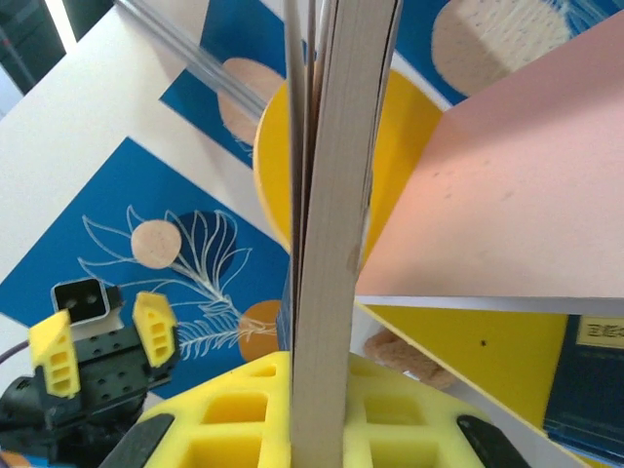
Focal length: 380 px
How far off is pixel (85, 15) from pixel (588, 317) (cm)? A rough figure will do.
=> It's about 376 cm.
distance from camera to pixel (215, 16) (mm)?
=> Close to 746 mm.
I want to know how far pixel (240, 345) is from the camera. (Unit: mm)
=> It's 858 mm away.
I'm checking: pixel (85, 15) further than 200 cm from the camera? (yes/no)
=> yes
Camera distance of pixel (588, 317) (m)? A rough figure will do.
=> Looks like 0.38 m.
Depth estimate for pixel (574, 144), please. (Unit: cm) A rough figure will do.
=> It's 19 cm away.
